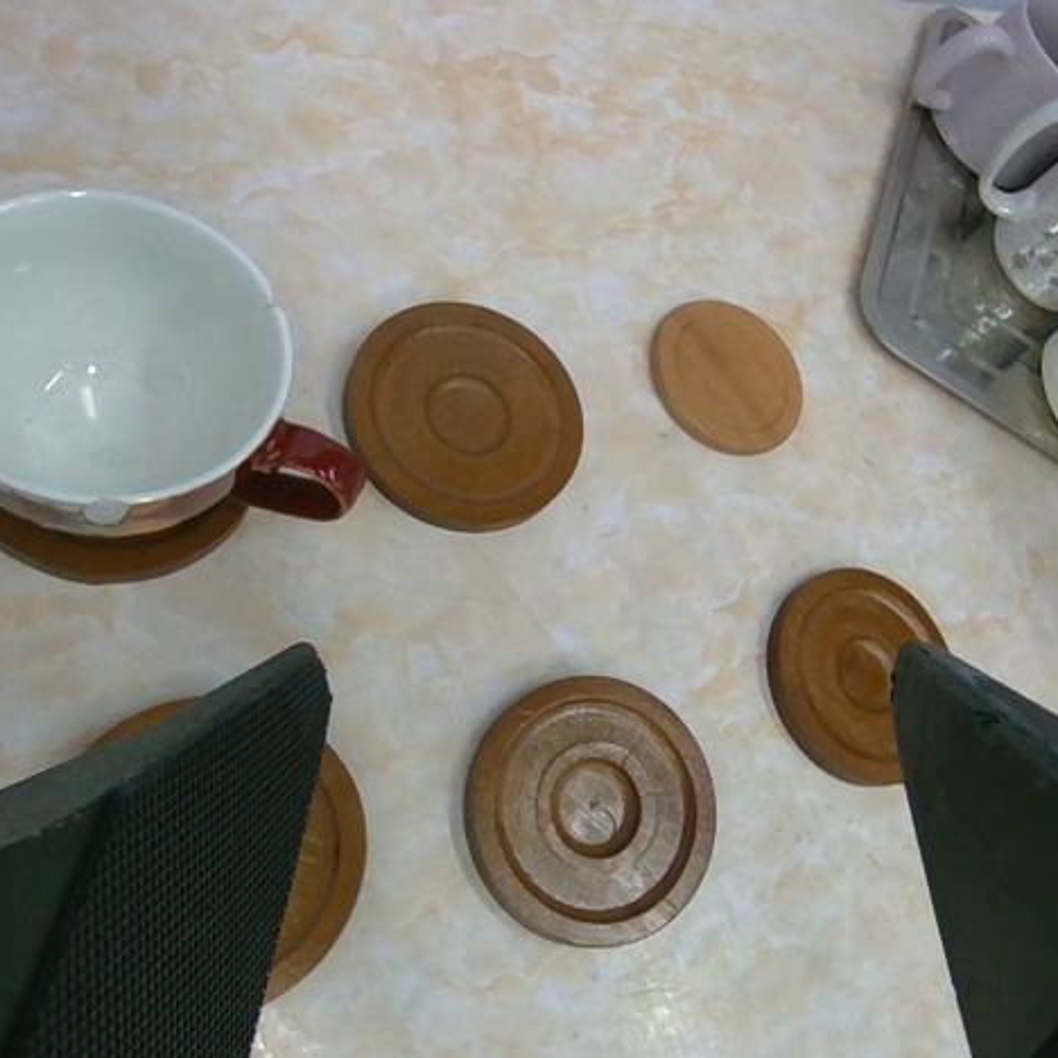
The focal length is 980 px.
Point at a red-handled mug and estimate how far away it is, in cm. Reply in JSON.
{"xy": [89, 322], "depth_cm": 35.1}
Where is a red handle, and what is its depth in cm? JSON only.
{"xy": [301, 475], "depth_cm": 32.8}
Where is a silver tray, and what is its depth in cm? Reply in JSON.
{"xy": [948, 315], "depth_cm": 62.1}
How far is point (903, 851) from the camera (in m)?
0.47
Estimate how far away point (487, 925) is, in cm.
37.9
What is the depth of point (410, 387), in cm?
43.3
